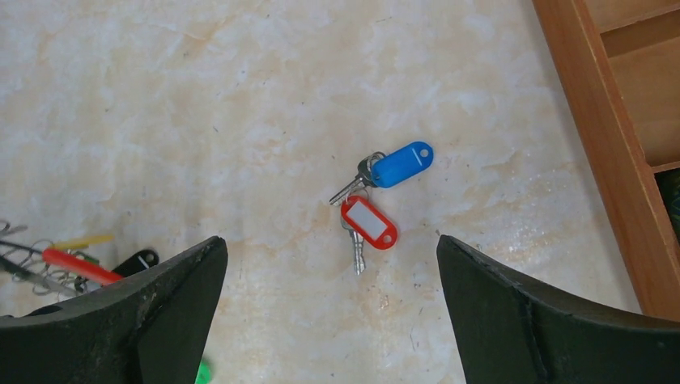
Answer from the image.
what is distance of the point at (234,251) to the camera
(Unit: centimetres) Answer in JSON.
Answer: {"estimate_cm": 29.3}
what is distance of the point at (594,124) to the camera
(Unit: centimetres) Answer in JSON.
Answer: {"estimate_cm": 21.3}
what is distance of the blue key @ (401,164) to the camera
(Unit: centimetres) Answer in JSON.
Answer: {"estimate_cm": 25.8}
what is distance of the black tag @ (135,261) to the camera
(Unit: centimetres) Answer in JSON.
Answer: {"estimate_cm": 31.3}
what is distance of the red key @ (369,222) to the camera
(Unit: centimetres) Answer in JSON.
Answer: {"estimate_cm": 26.4}
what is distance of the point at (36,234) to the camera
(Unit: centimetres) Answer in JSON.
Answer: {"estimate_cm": 35.3}
